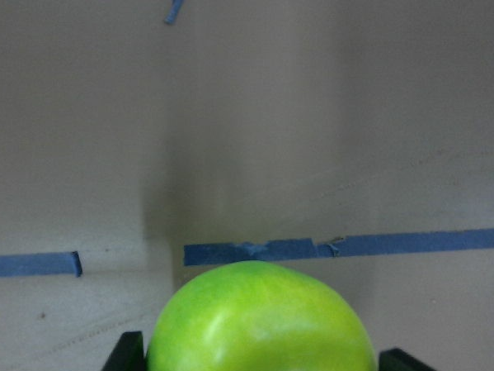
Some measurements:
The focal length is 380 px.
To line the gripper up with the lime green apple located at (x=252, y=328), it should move 0.4 centimetres left and 1.5 centimetres up.
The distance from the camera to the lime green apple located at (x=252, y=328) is 13.4 centimetres.
